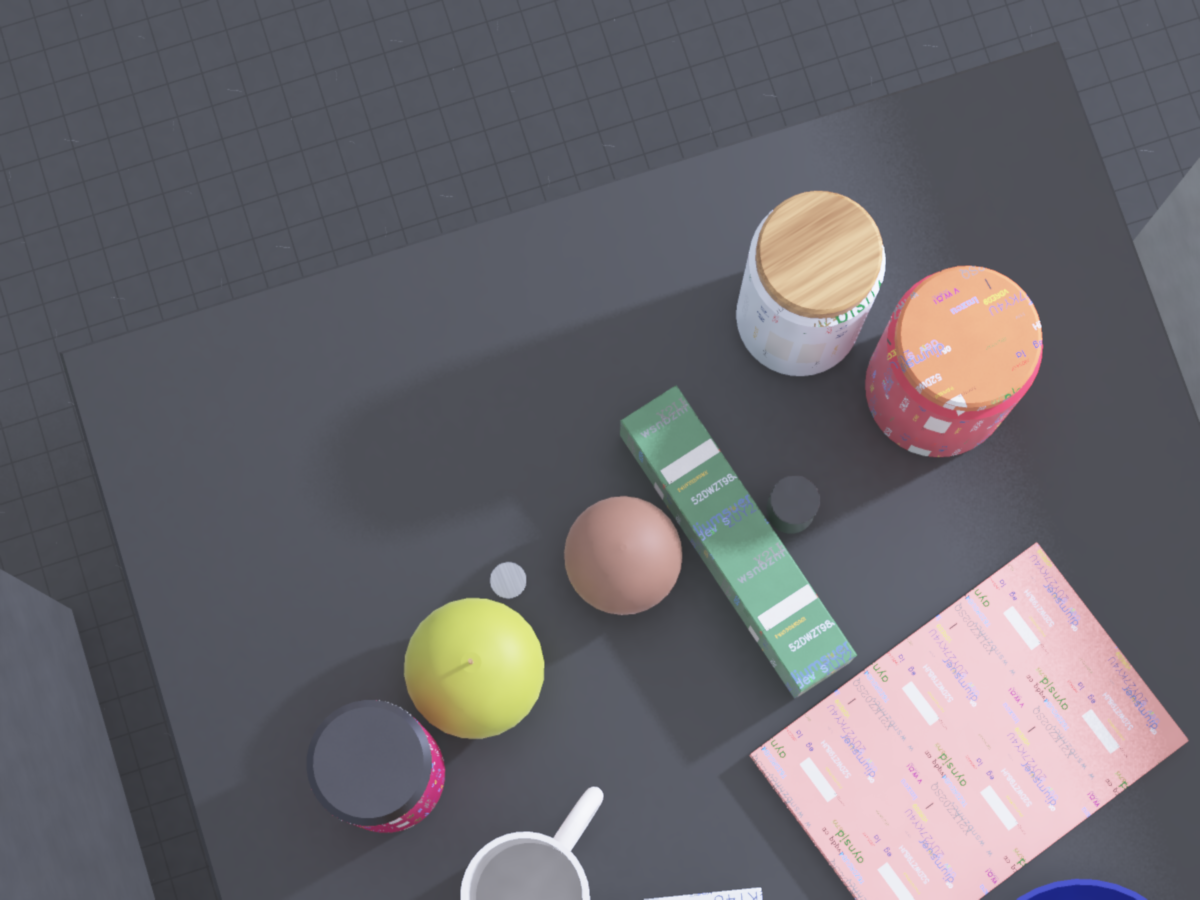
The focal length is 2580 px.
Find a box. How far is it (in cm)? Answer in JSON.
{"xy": [736, 542], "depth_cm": 144.4}
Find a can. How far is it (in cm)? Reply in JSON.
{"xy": [375, 767], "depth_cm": 134.8}
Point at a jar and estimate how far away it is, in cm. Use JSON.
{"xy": [809, 282], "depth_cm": 136.1}
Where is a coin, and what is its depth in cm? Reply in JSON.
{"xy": [508, 580], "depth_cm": 148.6}
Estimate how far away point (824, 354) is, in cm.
145.2
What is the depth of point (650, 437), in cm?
145.5
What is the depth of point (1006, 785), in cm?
145.4
